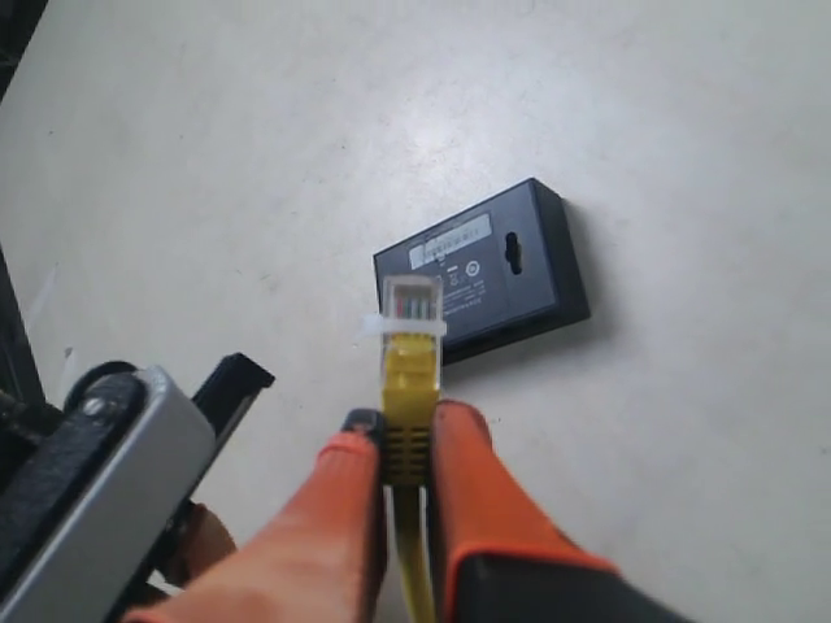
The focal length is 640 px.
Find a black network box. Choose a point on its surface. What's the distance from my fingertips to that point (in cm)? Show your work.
Where the fingertips would meet: pixel (410, 456), depth ≈ 12.0 cm
Black network box: pixel (488, 266), depth ≈ 23.9 cm
Forward = object depth - fingertip depth = 23.9 - 12.0 = 11.9 cm
Right of the fingertips ≈ 2.9 cm
Down from the fingertips ≈ -3.9 cm
Total distance = √(forward² + right² + down²) = √(11.9² + 2.9² + (-3.9)²) = 12.9 cm
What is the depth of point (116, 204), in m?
0.531
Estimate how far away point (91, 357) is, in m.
0.499
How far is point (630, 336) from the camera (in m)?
0.224
